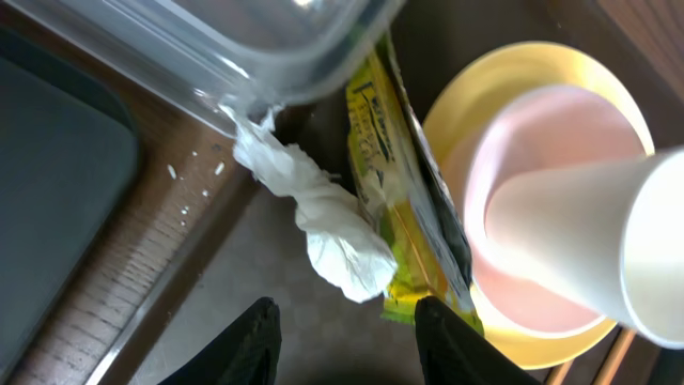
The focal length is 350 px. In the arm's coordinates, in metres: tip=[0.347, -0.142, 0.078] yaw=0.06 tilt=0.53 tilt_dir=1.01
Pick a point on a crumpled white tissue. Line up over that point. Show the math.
Crumpled white tissue: pixel (333, 244)
Where the gripper would land: (288, 254)
Gap right in the picture ≈ 0.015 m
Gap up in the picture ≈ 0.010 m
Picture right, in the arm's axes = (cos(yaw), sin(yaw)) = (cos(0.06), sin(0.06)) = (0.998, 0.060)
Picture up, in the arm's axes = (-sin(yaw), cos(yaw)) = (-0.060, 0.998)
Move = gap right × picture right + gap up × picture up = 0.015 × (0.998, 0.060) + 0.010 × (-0.060, 0.998) = (0.014, 0.011) m
Goal = tip + move = (0.347, -0.142) + (0.014, 0.011) = (0.361, -0.131) m
Length of the move = √(0.014² + 0.011²) = 0.018 m
Already lined up (within 0.02 m)? 0.018 < 0.02, so yes
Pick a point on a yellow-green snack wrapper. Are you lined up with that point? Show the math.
Yellow-green snack wrapper: pixel (390, 214)
Where the gripper would land: (288, 254)
Gap right in the picture ≈ 0.038 m
Gap up in the picture ≈ 0.024 m
Picture right, in the arm's axes = (cos(yaw), sin(yaw)) = (cos(0.06), sin(0.06)) = (0.998, 0.060)
Picture up, in the arm's axes = (-sin(yaw), cos(yaw)) = (-0.060, 0.998)
Move = gap right × picture right + gap up × picture up = 0.038 × (0.998, 0.060) + 0.024 × (-0.060, 0.998) = (0.036, 0.026) m
Goal = tip + move = (0.347, -0.142) + (0.036, 0.026) = (0.383, -0.116) m
Length of the move = √(0.036² + 0.026²) = 0.044 m
Lined up (within 0.02 m)? 0.044 ≥ 0.02, so no
